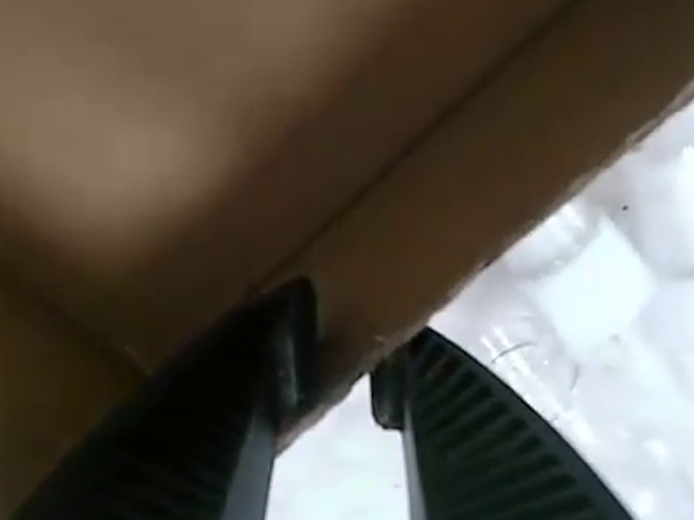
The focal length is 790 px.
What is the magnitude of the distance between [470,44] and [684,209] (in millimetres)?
55

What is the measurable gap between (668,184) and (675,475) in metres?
0.070

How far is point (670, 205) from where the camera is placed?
0.512 feet

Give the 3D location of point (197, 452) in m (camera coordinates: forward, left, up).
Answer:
(0.097, 0.018, -0.023)

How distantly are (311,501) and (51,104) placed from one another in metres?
0.099

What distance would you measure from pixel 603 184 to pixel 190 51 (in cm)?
8.3

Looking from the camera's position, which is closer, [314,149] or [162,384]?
[162,384]

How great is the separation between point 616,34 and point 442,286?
5.1 cm

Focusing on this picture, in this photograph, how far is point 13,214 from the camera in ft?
0.505

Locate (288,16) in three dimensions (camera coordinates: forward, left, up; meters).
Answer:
(0.143, 0.011, 0.044)

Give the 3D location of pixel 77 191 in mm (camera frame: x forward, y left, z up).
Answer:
(153, 51, 13)

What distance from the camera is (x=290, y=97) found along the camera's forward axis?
14.8cm

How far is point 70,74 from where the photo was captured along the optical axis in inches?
5.72

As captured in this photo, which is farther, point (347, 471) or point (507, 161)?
point (347, 471)

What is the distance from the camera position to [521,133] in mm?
128

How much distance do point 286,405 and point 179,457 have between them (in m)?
0.029

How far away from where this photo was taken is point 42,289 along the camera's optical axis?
0.524 feet

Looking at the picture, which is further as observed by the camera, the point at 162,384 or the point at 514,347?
the point at 514,347

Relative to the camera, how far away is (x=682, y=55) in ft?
0.357

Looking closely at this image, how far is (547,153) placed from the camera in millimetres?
119

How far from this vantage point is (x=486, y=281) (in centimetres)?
16.0
